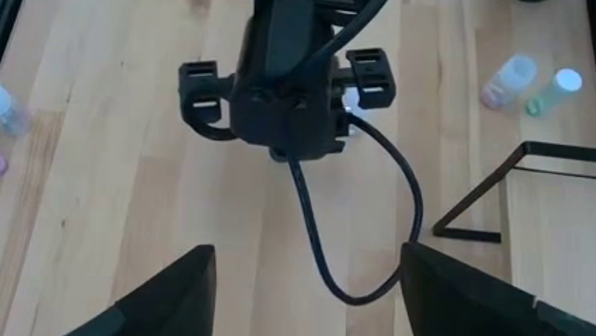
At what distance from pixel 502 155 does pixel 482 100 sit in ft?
0.233

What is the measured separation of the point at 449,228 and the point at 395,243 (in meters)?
0.059

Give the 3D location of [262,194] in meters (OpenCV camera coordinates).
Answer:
(-0.039, 0.029, 0.487)

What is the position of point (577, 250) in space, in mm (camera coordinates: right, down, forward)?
(201, 60, 339)

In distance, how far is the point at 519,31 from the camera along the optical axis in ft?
1.962

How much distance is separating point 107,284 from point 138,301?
1.351ft

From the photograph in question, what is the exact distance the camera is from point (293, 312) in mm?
444

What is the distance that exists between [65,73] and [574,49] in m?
0.621

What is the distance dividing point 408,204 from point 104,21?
0.421m

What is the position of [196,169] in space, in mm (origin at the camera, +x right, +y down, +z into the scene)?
(-112, 2, 491)

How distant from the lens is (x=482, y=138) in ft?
1.760

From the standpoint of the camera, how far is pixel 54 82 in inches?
20.23

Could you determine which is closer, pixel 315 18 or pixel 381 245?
pixel 315 18

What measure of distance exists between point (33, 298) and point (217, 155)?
0.773 ft

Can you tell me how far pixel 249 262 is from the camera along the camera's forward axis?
45.9 cm

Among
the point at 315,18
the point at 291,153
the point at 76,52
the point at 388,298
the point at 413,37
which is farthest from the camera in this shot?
the point at 413,37

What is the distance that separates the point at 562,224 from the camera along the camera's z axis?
1.135ft

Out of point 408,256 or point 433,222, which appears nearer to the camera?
point 408,256

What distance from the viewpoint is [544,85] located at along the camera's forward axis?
570mm

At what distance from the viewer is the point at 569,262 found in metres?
0.335

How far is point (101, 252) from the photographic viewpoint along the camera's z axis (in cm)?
44.8

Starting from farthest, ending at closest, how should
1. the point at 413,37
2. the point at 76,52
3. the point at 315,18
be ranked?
the point at 413,37 → the point at 76,52 → the point at 315,18

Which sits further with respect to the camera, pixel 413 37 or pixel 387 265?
pixel 413 37
